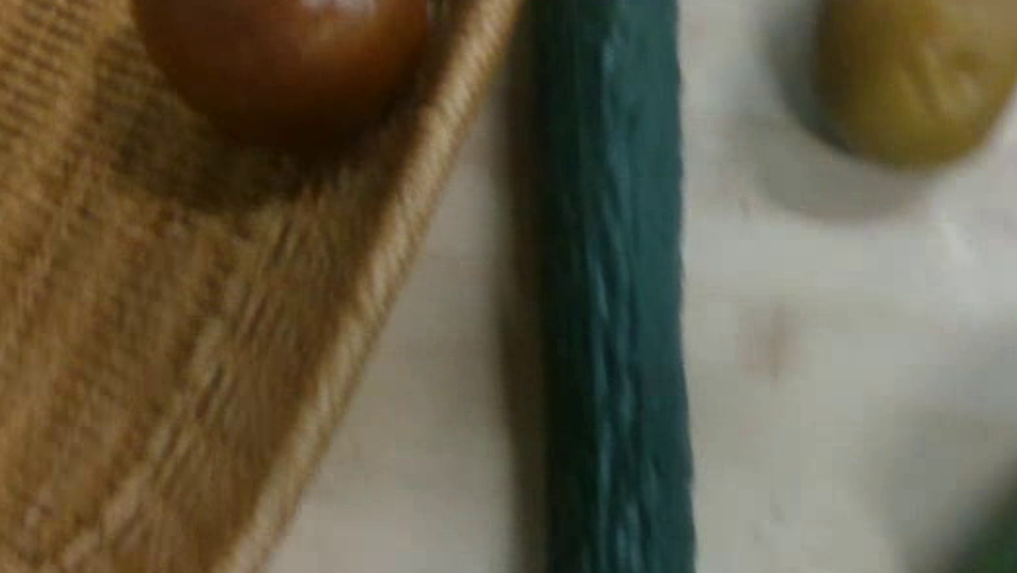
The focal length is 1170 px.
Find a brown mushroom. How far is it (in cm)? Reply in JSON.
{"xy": [283, 32], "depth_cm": 26.3}
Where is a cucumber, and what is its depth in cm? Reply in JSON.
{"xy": [610, 447], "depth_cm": 27.4}
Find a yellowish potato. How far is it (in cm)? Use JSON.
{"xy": [916, 57], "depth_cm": 27.7}
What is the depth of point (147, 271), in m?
0.312
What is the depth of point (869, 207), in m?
0.315
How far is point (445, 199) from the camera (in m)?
0.319
